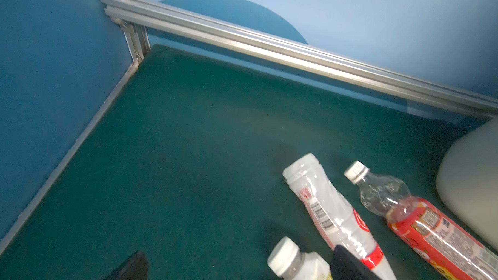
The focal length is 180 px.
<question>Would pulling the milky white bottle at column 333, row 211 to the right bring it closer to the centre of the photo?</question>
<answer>no</answer>
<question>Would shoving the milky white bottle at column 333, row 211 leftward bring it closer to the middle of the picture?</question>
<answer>yes</answer>
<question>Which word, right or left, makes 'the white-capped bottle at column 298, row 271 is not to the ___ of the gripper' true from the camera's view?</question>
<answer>left</answer>
